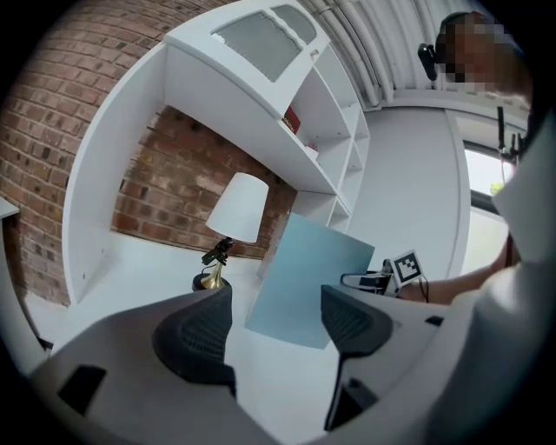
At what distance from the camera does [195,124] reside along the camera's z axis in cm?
37.8

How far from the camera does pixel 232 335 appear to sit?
245 mm

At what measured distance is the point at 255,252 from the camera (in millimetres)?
722

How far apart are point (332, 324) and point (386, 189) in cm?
126.2

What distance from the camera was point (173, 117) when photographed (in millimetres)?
318

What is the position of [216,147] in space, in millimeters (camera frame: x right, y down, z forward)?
(-242, -297, 456)

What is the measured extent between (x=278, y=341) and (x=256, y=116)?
57.8 centimetres

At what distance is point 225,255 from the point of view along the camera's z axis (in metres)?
0.39

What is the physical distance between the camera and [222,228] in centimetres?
31.3

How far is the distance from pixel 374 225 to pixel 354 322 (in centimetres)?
113.9

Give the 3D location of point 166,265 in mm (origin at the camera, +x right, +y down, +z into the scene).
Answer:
(-376, 148, 355)

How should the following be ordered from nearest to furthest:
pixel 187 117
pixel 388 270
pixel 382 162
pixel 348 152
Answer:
1. pixel 388 270
2. pixel 187 117
3. pixel 348 152
4. pixel 382 162

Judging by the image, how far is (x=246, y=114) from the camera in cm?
26.7

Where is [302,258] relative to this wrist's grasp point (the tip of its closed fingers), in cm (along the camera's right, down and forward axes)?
(5.2, 3.4, 19.3)

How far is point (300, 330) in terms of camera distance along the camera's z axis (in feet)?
0.95

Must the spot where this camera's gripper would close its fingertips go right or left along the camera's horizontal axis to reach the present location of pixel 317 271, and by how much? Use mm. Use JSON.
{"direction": "right", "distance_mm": 88}

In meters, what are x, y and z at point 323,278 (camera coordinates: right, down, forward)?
(0.112, 0.139, 0.296)

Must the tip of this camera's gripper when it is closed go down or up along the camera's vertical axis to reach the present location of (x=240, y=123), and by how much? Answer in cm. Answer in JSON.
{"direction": "up", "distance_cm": 32.8}

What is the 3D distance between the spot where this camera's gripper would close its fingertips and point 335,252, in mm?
232

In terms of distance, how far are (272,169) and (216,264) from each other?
1.452 feet

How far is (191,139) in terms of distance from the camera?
1.269 feet

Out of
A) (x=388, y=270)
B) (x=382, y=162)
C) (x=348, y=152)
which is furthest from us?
(x=382, y=162)

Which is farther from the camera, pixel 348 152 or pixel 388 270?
pixel 348 152

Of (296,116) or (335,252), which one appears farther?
(296,116)

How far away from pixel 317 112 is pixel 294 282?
69.0cm

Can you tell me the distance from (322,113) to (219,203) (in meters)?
0.59

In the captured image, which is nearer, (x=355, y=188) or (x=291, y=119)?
(x=291, y=119)
